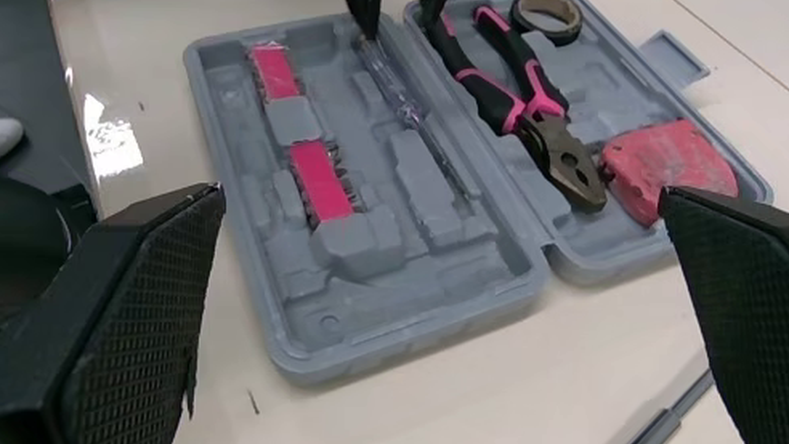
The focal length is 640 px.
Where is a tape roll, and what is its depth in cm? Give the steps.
Pixel: (541, 10)
Edge pixels: (513, 1), (580, 27)
Apparent size = √((580 − 513)² + (27 − 1)²) = 72 px
Physical size ≈ 4.4 cm
Distance = focal length × physical size / apparent size = 640 × 4.4 / 72 = 39.1 cm
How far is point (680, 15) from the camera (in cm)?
42.1
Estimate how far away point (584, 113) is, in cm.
33.6
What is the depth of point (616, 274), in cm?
27.5
